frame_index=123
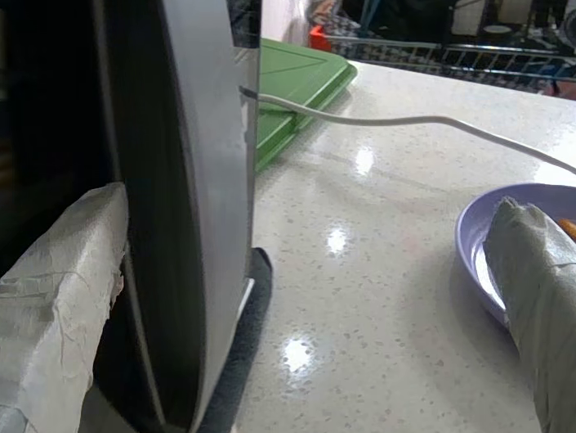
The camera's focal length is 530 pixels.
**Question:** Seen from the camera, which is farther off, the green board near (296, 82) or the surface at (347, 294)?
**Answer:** The green board near (296, 82).

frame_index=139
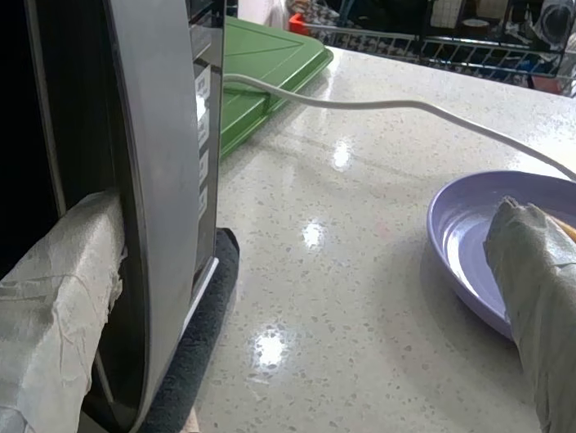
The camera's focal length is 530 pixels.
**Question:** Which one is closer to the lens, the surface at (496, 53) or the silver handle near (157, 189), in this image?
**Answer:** The silver handle near (157, 189).

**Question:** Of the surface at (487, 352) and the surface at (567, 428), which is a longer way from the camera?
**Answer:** The surface at (487, 352).

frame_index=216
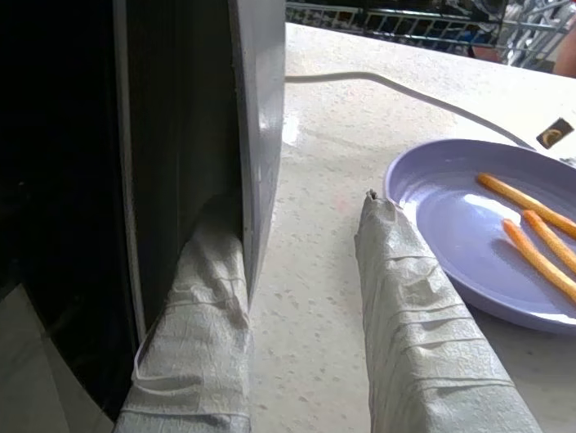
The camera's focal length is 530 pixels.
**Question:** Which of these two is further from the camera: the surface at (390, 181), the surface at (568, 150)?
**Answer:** The surface at (568, 150).

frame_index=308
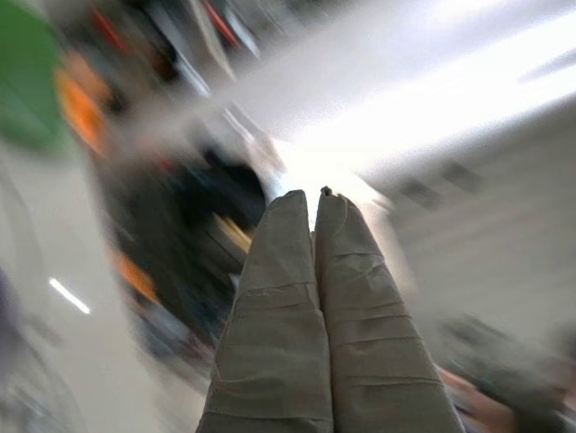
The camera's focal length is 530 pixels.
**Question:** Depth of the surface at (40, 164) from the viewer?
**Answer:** Around 816 mm.

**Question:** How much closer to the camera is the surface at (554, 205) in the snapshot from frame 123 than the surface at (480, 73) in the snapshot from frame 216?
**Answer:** 175 mm.

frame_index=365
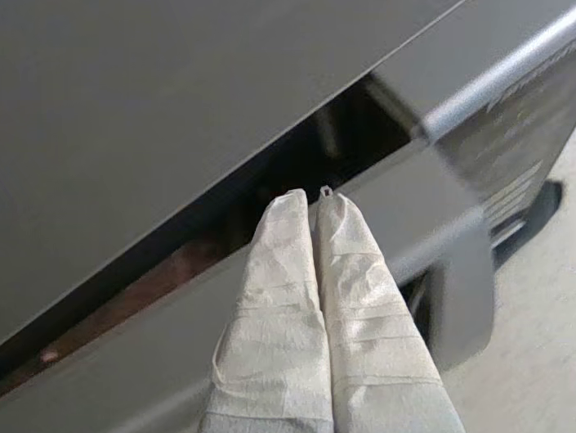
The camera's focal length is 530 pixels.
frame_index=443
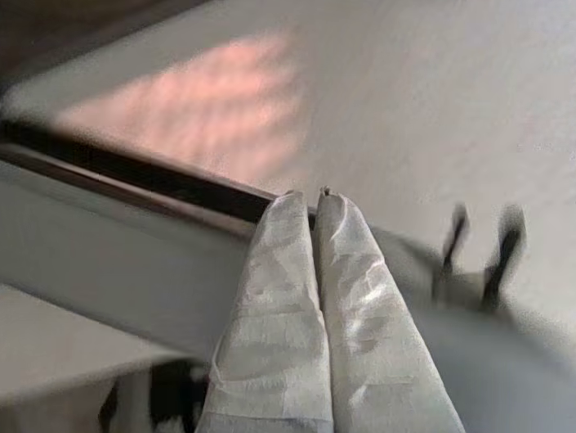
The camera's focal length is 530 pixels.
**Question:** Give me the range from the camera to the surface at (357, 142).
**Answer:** Around 406 mm.

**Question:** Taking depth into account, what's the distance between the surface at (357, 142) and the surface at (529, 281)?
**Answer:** Around 163 mm.

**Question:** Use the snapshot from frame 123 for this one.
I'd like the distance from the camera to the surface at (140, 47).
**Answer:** Around 113 mm.

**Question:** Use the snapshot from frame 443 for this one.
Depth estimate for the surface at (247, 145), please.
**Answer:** Around 417 mm.

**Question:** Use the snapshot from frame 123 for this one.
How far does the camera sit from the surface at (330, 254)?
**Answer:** Around 400 mm.

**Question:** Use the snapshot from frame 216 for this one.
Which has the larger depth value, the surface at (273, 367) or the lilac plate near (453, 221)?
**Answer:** The lilac plate near (453, 221).

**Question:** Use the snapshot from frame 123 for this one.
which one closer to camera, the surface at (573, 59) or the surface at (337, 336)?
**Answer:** The surface at (337, 336).

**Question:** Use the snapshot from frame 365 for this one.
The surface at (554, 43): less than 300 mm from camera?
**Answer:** Yes.

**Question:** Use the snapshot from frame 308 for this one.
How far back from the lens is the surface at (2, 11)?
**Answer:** Around 831 mm.

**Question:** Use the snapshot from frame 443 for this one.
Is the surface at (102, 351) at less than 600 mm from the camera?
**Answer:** Yes.

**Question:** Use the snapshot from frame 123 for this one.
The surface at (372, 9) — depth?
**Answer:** Around 1029 mm.

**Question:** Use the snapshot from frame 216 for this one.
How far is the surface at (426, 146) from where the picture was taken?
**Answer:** Around 434 mm.

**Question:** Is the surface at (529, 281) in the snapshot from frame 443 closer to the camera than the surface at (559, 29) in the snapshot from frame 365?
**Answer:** No.

